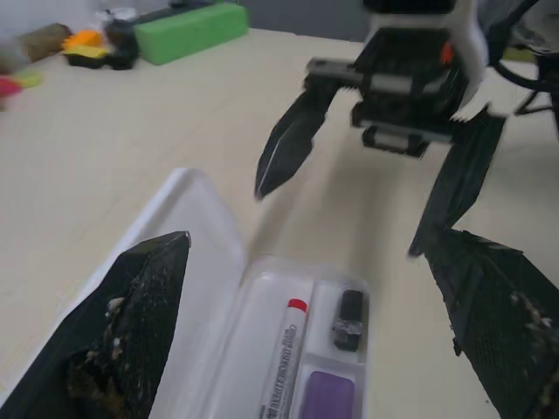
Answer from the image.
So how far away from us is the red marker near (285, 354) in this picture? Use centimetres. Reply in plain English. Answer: Approximately 21.7 cm.
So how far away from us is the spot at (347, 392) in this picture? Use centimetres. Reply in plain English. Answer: Approximately 19.6 cm.
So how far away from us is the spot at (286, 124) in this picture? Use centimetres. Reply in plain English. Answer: Approximately 18.0 cm.
